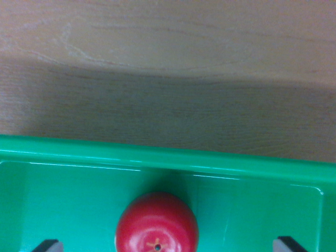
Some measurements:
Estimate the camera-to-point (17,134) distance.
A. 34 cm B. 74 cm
A. 34 cm
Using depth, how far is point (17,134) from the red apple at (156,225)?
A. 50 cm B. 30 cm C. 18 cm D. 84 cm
C. 18 cm
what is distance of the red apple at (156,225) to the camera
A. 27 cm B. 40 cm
A. 27 cm
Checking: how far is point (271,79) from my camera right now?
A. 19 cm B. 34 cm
B. 34 cm
